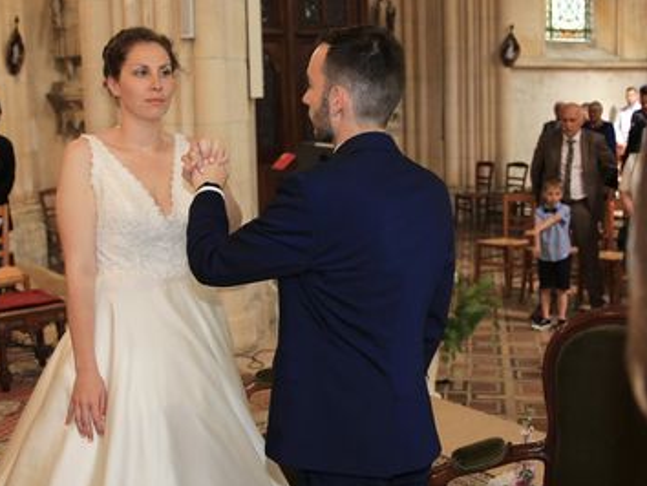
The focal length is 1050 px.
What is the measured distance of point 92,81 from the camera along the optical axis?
21.4 feet

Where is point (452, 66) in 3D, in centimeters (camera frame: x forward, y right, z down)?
(1531, 184, -254)

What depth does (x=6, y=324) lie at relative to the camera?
629 cm

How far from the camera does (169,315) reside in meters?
3.04

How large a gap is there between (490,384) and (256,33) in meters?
2.72

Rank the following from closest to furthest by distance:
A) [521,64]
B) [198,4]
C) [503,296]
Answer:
1. [198,4]
2. [503,296]
3. [521,64]

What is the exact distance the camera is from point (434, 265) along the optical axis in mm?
2381

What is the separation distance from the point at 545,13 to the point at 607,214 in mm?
9432

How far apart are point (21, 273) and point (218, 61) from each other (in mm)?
2102

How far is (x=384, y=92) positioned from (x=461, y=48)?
13320 millimetres

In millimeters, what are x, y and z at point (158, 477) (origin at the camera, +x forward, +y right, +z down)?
(2774, -443, 630)

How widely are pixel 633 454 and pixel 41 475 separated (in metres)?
1.60

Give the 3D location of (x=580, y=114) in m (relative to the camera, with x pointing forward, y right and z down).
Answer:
(8.52, 2.03, -1.02)

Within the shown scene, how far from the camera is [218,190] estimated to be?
101 inches

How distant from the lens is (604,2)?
18738mm

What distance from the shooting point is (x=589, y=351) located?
2.89 m

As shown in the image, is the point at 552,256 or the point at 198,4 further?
the point at 552,256

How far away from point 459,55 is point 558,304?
7.61 m

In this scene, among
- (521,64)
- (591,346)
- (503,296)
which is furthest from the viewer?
(521,64)

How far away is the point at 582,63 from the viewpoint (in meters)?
17.6

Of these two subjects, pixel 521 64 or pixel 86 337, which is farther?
pixel 521 64

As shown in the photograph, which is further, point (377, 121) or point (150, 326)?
point (150, 326)

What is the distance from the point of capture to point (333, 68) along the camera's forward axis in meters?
2.36
